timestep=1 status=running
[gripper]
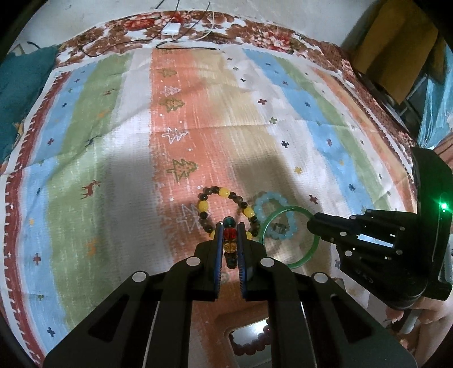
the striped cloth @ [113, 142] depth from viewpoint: 22.1 centimeters.
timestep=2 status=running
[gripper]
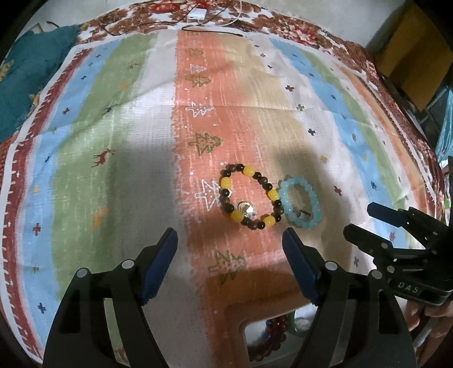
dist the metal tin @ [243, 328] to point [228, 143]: 20.9 centimeters.
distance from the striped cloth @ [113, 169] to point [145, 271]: 16.7 centimeters.
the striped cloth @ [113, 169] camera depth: 18.1 centimeters.
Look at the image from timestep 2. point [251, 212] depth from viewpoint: 19.8 centimeters.
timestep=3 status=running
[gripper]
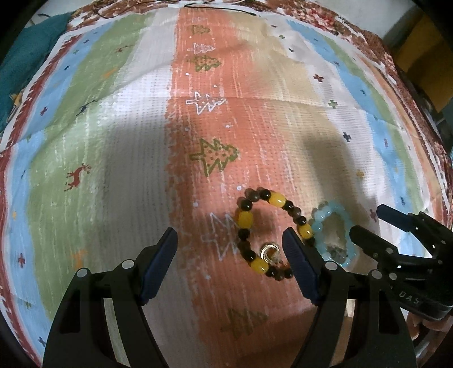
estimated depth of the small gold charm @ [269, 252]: 13.8 centimeters.
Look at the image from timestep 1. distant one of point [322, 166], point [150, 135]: Point [322, 166].
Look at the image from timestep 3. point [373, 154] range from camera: 20.3 centimeters.
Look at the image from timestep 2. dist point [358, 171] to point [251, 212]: 24.3 centimeters.
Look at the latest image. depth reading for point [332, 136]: 19.2 centimeters.
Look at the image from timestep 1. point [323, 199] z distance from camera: 27.1 centimeters.
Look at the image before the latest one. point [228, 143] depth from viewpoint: 22.8 centimeters.
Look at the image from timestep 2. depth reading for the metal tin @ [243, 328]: 9.4 centimeters.
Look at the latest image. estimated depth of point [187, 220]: 13.4 centimeters.
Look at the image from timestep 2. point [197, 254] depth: 16.6 centimeters.
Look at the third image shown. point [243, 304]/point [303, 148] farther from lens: Point [303, 148].
